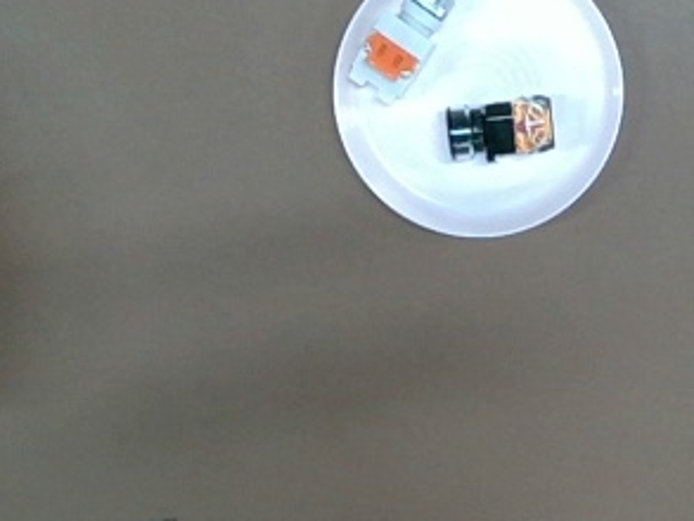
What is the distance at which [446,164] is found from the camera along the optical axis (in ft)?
1.961

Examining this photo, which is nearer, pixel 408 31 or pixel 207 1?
pixel 408 31

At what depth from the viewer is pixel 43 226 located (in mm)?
658

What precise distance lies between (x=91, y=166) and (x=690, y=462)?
0.452 m

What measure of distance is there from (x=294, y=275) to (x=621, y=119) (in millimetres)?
241

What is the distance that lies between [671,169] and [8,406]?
0.482 m

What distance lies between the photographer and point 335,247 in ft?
2.051

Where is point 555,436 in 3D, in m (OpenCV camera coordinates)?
(0.143, 0.121, 0.623)

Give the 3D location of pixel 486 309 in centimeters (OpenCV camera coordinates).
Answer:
(9.5, 3.2, 61.4)

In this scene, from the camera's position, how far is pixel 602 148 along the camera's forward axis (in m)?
0.569

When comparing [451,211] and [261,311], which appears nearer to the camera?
[451,211]

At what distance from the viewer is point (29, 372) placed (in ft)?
2.235

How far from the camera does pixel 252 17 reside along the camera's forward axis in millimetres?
605

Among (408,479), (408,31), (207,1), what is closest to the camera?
(408,31)

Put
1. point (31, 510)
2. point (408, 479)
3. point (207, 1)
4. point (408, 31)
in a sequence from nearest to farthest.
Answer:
point (408, 31) → point (207, 1) → point (408, 479) → point (31, 510)

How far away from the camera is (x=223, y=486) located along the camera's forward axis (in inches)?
26.48

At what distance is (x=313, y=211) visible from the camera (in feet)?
2.044

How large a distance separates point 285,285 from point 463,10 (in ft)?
0.715

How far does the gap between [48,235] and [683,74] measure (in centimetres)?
43.6

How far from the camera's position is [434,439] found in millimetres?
639

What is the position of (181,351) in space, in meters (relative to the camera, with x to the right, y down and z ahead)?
(-0.109, 0.061, 0.659)

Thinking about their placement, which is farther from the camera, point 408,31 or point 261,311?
point 261,311

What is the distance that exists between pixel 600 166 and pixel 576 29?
8.9 centimetres
